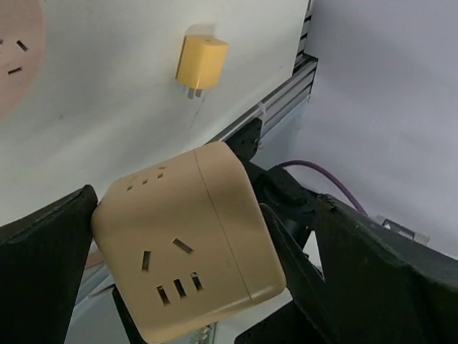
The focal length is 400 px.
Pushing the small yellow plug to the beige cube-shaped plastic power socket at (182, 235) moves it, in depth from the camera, closer
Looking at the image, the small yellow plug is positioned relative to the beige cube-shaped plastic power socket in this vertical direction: up.
